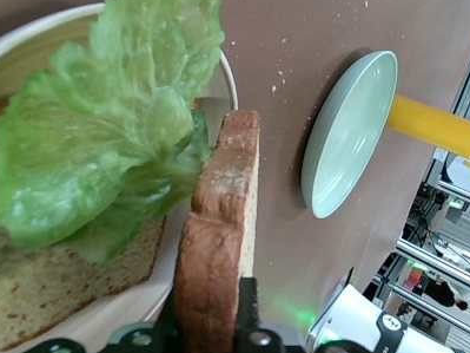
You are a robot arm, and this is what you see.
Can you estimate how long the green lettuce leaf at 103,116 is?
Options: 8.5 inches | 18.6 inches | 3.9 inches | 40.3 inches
3.9 inches
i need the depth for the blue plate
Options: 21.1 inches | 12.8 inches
21.1 inches
